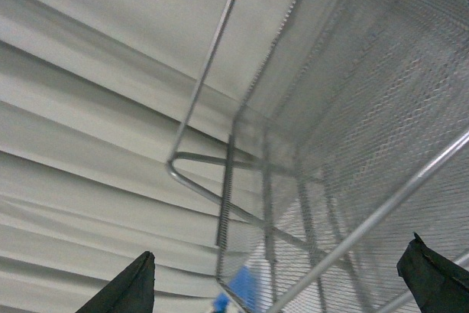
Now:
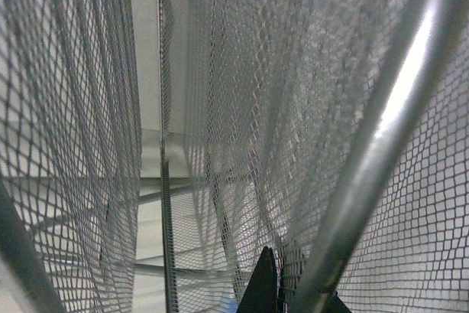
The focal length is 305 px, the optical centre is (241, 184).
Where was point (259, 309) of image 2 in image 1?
on the gripper
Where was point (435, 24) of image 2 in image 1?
out of view
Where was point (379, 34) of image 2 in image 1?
out of view
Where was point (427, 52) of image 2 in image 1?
out of view
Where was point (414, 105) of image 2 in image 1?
out of view
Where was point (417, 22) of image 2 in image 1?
out of view
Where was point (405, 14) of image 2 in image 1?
out of view
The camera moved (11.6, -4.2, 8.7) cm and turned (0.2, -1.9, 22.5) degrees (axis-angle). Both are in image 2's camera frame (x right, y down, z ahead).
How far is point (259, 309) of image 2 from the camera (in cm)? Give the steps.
In image 1: it moves with the camera, so can't triangulate
Depth by eye ~ 6.9 cm
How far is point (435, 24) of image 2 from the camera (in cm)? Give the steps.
In image 1: out of view, so can't triangulate
Depth by eye ~ 10.5 cm
